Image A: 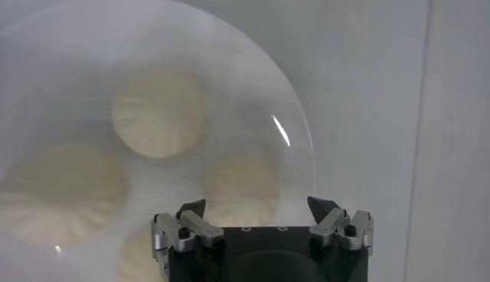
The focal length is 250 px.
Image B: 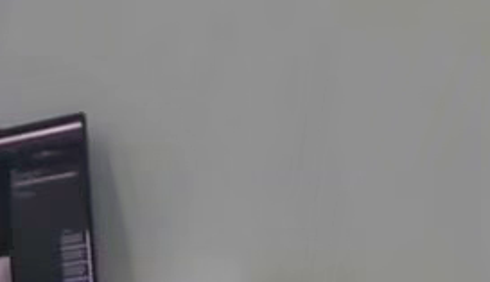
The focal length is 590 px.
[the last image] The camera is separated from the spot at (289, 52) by 725 mm.
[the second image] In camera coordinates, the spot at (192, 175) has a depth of 775 mm.
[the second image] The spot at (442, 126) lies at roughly 651 mm from the camera.
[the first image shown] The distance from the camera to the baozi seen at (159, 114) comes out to 233 mm.
